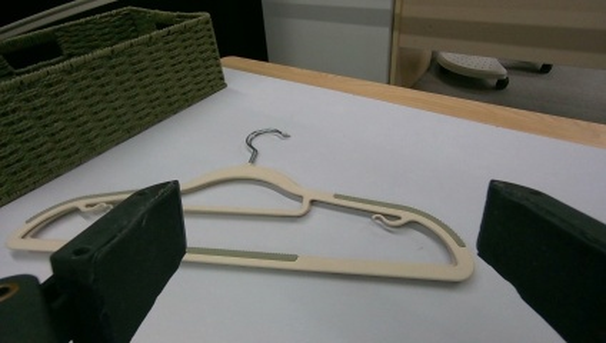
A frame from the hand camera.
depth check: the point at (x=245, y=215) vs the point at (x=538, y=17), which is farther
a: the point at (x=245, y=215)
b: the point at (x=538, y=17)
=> b
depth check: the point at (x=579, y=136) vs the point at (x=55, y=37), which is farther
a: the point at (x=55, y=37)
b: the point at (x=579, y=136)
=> a
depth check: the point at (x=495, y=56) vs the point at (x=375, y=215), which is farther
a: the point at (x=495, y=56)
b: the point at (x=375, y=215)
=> a
